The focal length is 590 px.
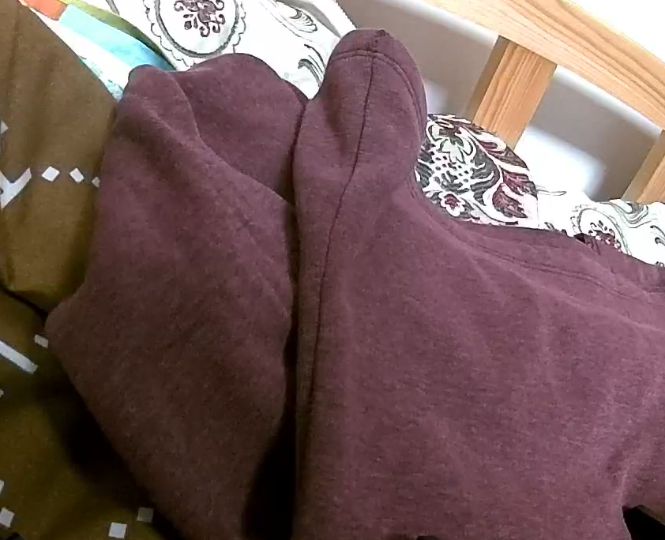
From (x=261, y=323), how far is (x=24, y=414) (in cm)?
7.0

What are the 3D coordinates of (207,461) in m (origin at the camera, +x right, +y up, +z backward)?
(-0.030, -0.046, -0.133)

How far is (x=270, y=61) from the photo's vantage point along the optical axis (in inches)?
12.89

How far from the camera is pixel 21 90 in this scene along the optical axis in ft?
0.498

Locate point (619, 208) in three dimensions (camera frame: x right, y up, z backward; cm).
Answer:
(25.3, 6.5, -46.9)

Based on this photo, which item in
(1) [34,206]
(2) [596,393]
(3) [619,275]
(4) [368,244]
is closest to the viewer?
(1) [34,206]

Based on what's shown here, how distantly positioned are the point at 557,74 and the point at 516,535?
0.413 metres

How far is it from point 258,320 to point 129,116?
0.081 metres

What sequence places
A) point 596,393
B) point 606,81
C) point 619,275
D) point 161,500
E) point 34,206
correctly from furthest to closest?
point 606,81
point 619,275
point 596,393
point 34,206
point 161,500

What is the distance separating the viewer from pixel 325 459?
5.35 inches

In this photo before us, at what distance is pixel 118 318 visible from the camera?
13.5cm

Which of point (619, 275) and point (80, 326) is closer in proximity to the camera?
point (80, 326)

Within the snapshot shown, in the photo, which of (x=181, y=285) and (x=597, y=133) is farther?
(x=597, y=133)

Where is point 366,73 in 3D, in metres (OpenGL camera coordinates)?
(0.017, 0.082, -0.233)

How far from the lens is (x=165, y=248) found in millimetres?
147

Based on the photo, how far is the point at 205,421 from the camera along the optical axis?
0.136m

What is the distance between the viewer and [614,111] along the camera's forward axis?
1.605 ft

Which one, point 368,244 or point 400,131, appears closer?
point 368,244

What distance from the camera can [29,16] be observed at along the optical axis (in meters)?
0.159

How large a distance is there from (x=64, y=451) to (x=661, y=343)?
282mm

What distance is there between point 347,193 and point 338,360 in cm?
6.5

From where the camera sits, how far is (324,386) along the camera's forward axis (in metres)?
0.146

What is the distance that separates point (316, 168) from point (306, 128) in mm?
31
